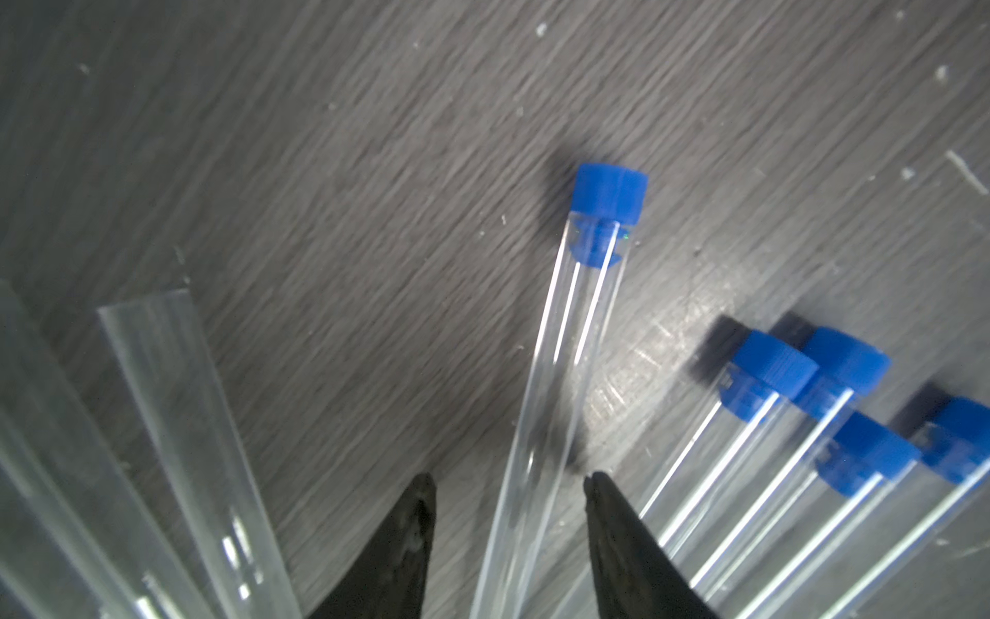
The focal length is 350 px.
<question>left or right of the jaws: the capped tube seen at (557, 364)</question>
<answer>right</answer>
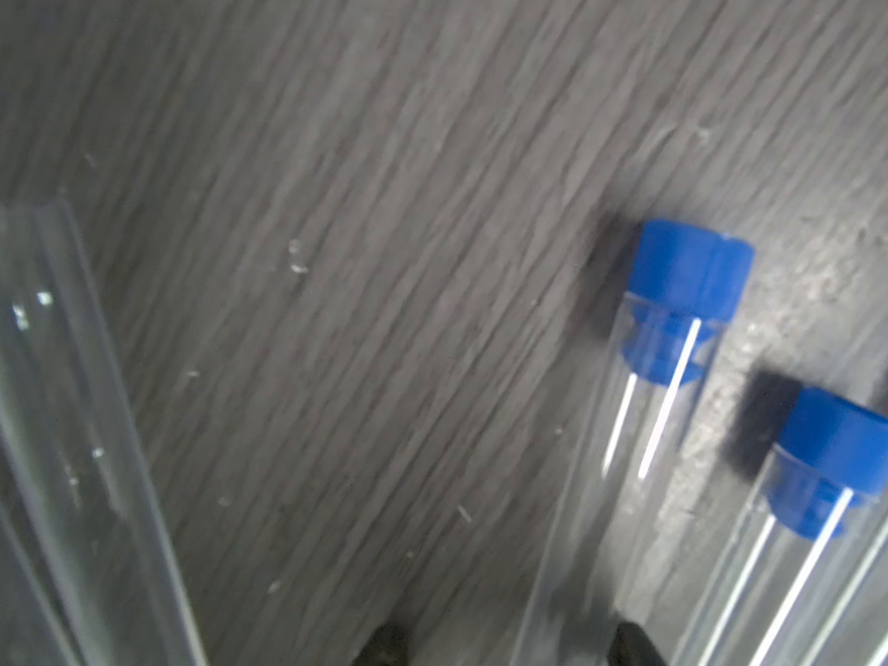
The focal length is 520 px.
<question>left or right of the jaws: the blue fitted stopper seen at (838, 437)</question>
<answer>right</answer>
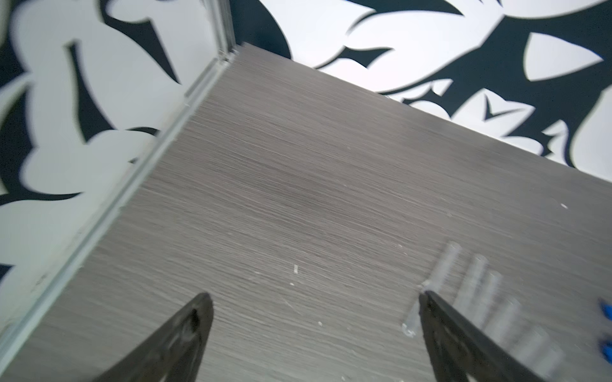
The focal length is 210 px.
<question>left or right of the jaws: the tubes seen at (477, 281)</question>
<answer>right</answer>
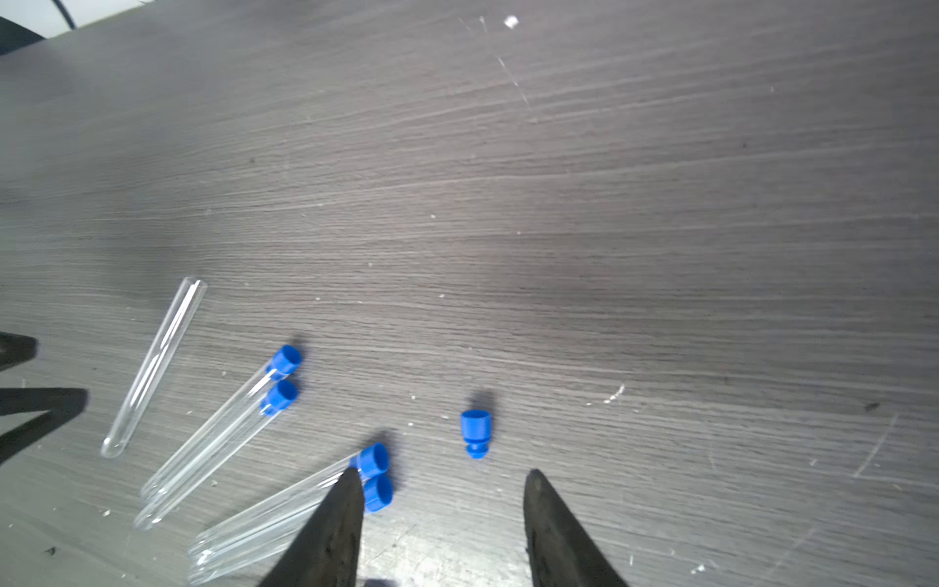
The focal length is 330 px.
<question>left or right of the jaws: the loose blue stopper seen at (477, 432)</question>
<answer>right</answer>
